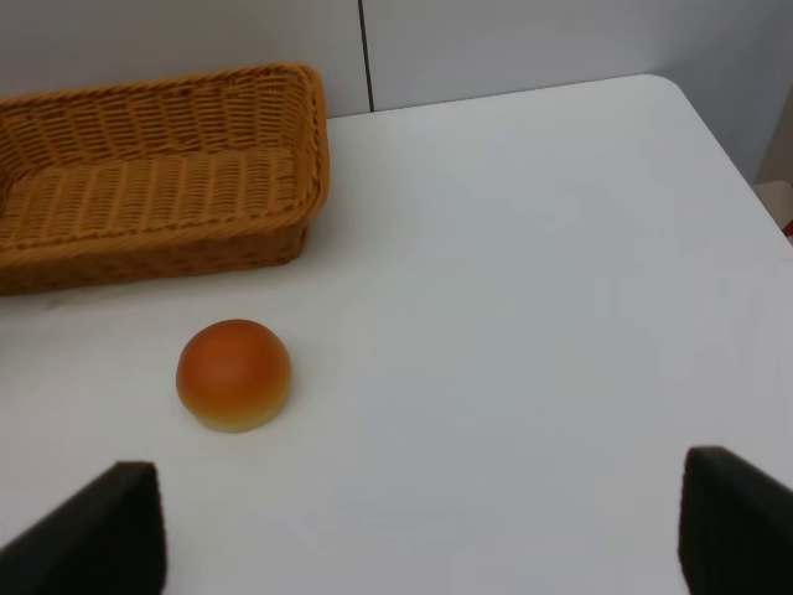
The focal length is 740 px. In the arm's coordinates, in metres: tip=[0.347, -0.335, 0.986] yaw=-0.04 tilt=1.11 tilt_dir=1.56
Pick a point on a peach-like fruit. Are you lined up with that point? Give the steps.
Peach-like fruit: at (234, 376)
Spot straight below the gripper: below the image
Offset right in the image ≈ -0.106 m
Offset up in the image ≈ 0.191 m
Image right, in the arm's axes = (cos(yaw), sin(yaw)) = (cos(-0.04), sin(-0.04)) = (0.999, -0.040)
Image up, in the arm's axes = (-sin(yaw), cos(yaw)) = (0.040, 0.999)
Move = offset right · image right + offset up · image up = -0.106 · (0.999, -0.040) + 0.191 · (0.040, 0.999) = (-0.098, 0.195) m
New position = tip + move = (0.347, -0.335) + (-0.098, 0.195) = (0.249, -0.140) m
Distance to move = √((-0.098)² + 0.195²) = 0.218 m
Lined up (within 0.02 m)? 0.218 ≥ 0.02, so no
